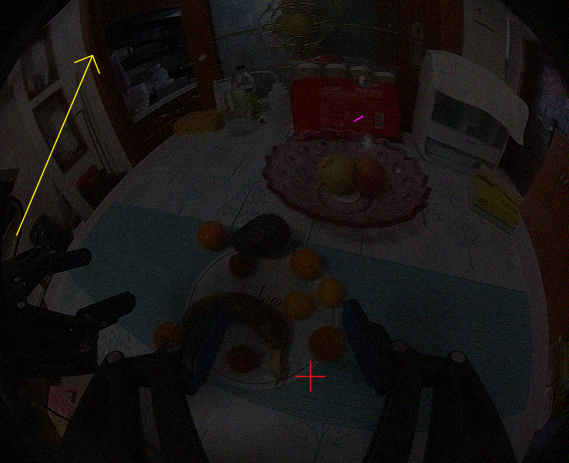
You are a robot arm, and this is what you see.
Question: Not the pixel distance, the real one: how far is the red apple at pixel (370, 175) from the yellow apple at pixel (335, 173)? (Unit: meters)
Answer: Approximately 0.060 m

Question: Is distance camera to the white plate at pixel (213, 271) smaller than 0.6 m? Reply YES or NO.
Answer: YES

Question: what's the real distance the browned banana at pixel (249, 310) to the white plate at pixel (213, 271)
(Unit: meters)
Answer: Approximately 0.099 m

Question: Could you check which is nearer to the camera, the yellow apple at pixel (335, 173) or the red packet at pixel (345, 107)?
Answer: The yellow apple

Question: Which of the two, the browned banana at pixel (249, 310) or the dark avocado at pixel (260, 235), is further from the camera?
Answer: The dark avocado

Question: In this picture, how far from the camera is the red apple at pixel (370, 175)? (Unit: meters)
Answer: Approximately 0.324 m

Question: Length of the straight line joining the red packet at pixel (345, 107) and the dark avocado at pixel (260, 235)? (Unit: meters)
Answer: Approximately 0.398 m

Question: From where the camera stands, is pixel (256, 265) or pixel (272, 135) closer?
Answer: Pixel (256, 265)

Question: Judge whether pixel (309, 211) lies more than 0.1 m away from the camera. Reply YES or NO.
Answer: YES

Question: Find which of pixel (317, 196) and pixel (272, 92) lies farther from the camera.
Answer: Pixel (272, 92)

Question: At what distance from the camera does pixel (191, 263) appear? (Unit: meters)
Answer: Approximately 0.313 m

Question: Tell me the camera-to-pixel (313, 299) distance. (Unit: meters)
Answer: Approximately 0.266 m

